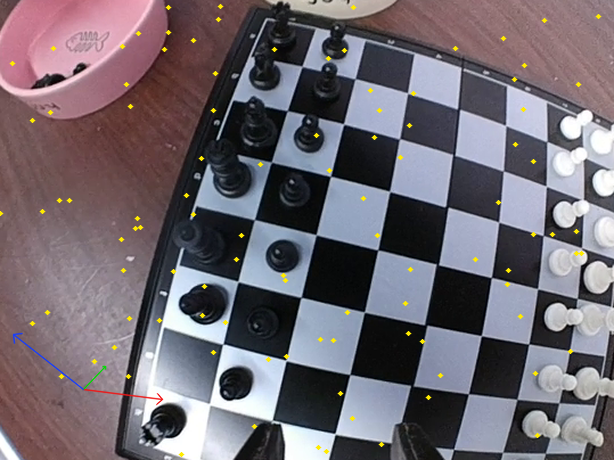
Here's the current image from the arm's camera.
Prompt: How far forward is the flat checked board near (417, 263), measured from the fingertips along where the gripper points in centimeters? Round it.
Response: about 11 centimetres

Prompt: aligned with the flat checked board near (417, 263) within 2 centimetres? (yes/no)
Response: no

